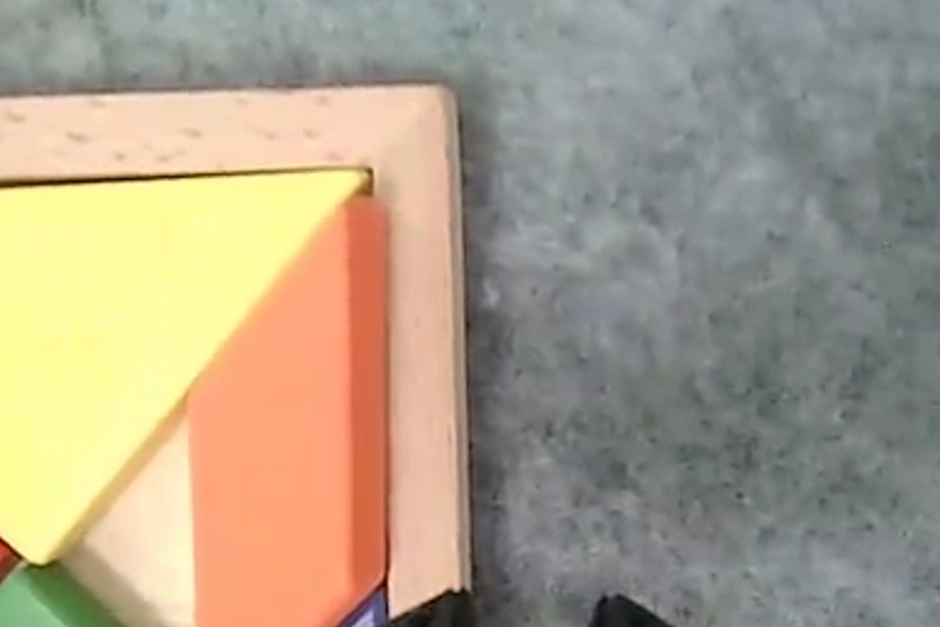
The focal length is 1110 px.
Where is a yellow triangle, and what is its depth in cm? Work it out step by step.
Pixel: (15, 333)
Edge pixels: (58, 187), (76, 531)
Span in the image = √((76 − 58)² + (531 − 187)²) = 344 px
Physical span ≈ 4.6 cm
Distance from the camera = focal length × physical span / span in the image = 1110 × 4.6 / 344 = 14.8 cm
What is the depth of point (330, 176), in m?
0.142
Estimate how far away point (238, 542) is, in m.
0.146
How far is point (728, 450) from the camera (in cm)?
15.3
